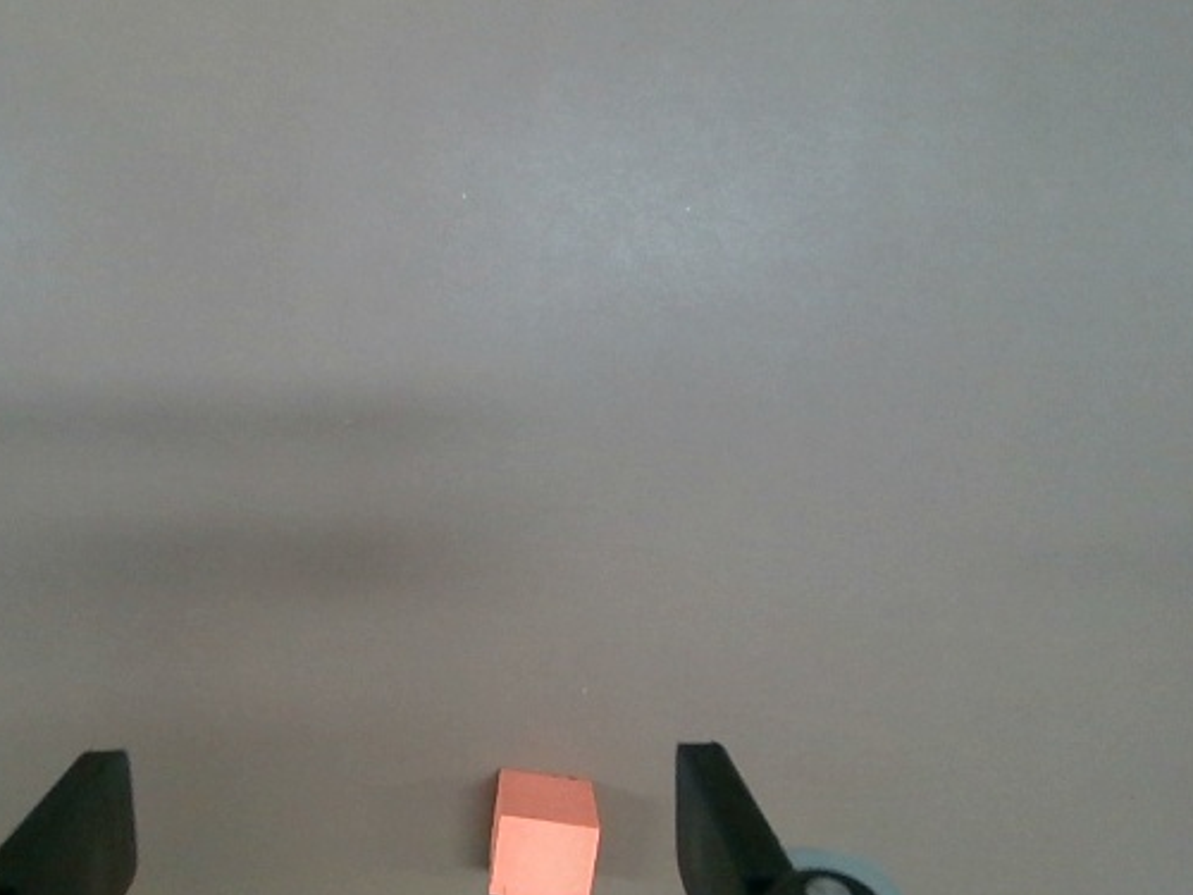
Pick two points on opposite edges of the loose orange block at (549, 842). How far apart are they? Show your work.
Real size ≈ 6.6 cm
Endpoints: (492, 836), (598, 848)
Size in the image = √((598 − 492)² + (848 − 836)²) = 107 px
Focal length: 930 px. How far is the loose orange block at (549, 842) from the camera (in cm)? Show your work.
Depth = focal length × real size / size in the image = 930 × 6.6 / 107 = 57.4 cm
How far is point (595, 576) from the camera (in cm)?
59.6
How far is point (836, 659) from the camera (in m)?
0.600
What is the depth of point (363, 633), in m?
0.605
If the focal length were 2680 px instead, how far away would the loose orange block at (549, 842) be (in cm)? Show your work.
Depth = focal length × real size / size in the image = 2680 × 6.6 / 107 = 165.3 cm
